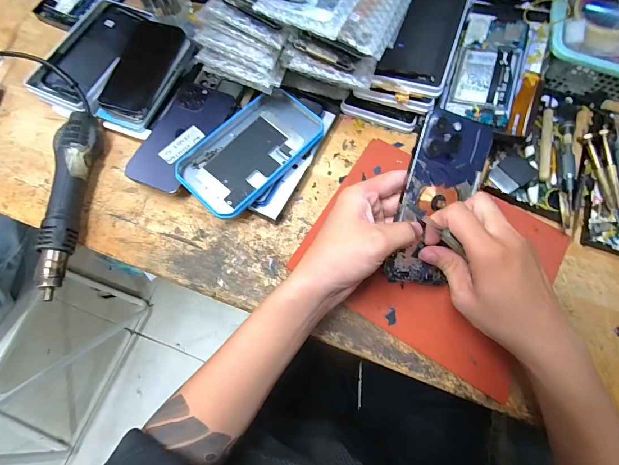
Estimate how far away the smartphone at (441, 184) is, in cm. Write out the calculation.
Edge pixels: (463, 117), (407, 282)
Physical span across the line of sight: about 16.3 cm
Span in the image = sqrt((463 - 407)^2 + (282 - 117)^2) = 174 px
Focal length: about 320 px
Distance from the camera = focal length * physical span / span in the image = 320 * 16.3 / 174 = 30.0 cm
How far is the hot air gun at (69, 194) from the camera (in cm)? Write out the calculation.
Edge pixels: (80, 112), (50, 300)
Physical span across the line of sight: about 22.8 cm
Span in the image = sqrt((80 - 50)^2 + (300 - 112)^2) = 190 px
Distance from the camera = focal length * physical span / span in the image = 320 * 22.8 / 190 = 38.4 cm
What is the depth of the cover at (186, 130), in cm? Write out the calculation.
Edge pixels: (214, 90), (144, 185)
Physical span across the line of sight: about 15.0 cm
Span in the image = sqrt((214 - 144)^2 + (185 - 90)^2) = 118 px
Distance from the camera = focal length * physical span / span in the image = 320 * 15.0 / 118 = 40.7 cm
